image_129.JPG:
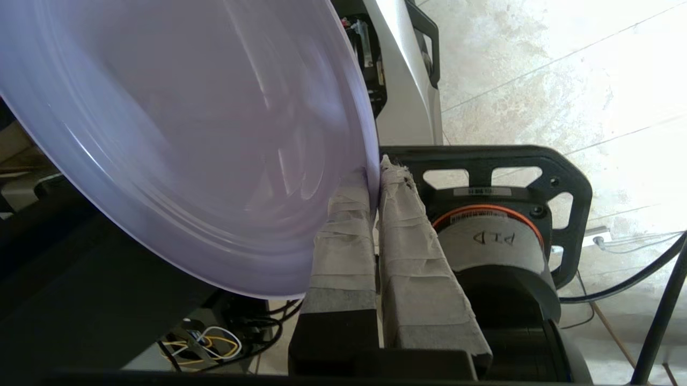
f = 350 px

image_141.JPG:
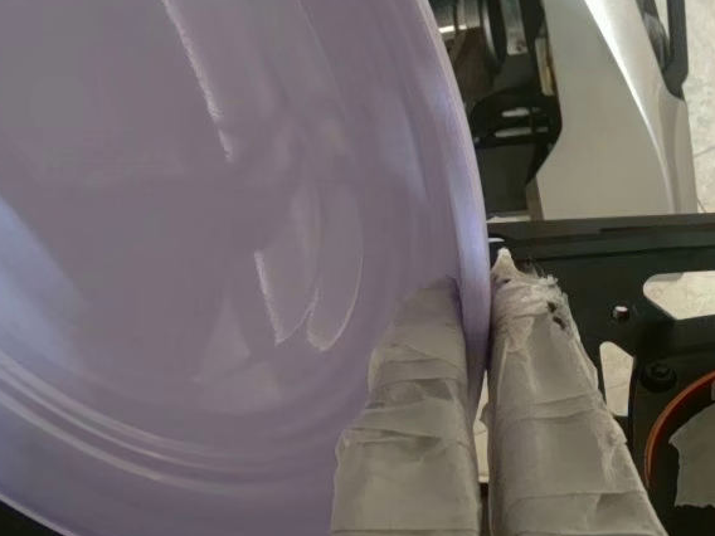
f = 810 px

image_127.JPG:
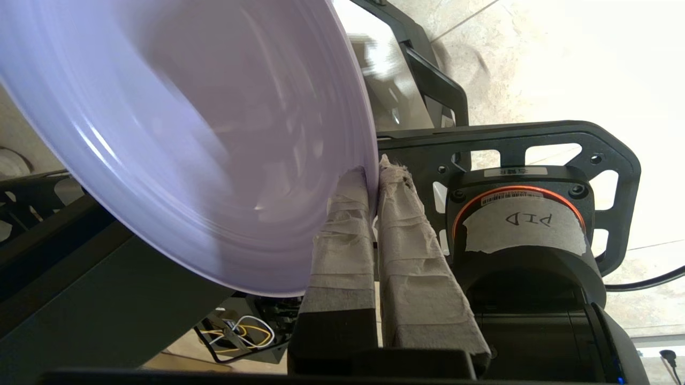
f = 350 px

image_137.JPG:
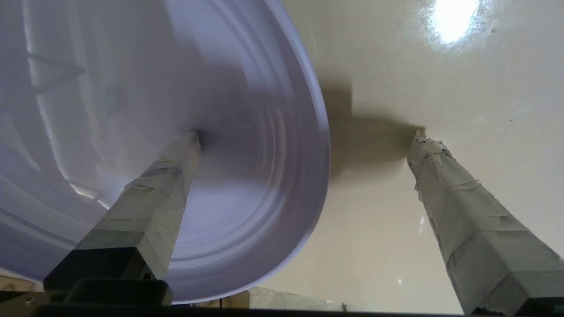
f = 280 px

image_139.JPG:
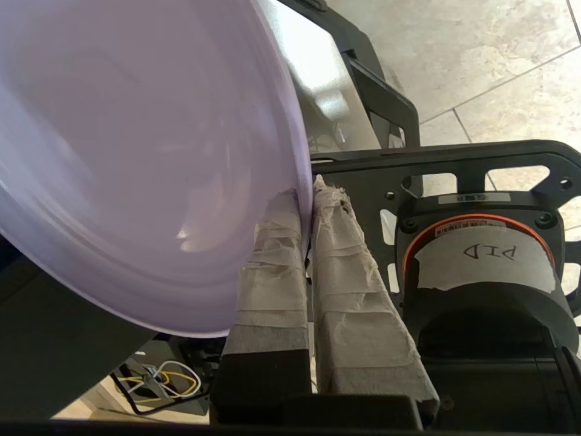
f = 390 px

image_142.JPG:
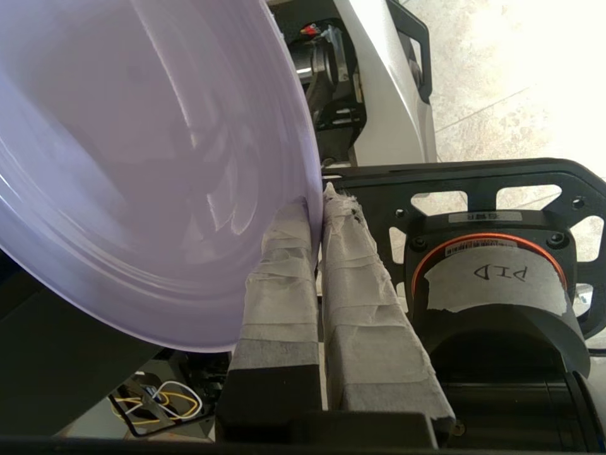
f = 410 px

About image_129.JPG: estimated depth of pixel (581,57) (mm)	902
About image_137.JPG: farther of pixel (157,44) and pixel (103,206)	pixel (103,206)
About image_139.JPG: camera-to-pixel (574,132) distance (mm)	658
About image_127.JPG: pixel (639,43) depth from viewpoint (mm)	523
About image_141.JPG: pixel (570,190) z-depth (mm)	912
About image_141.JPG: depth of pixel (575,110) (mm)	861
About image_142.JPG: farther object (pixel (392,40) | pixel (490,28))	pixel (490,28)
